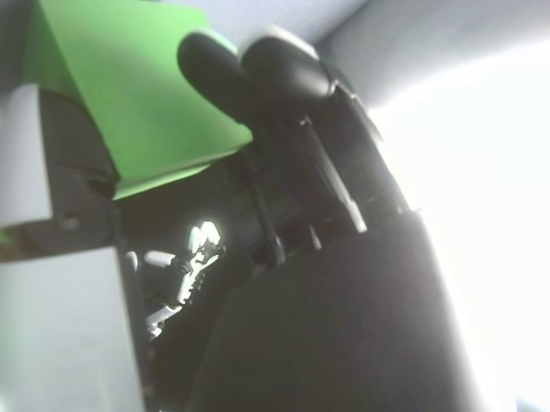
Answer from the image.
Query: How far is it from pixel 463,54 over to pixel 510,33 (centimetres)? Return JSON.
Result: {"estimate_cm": 4.1}
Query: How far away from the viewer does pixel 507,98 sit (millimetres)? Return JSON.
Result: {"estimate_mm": 266}
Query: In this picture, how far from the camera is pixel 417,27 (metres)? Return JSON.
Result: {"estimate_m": 0.286}
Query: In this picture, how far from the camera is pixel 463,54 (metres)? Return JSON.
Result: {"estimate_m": 0.272}
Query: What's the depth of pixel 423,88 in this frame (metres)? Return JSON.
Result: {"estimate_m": 0.321}
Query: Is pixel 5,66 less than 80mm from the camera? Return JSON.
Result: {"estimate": false}
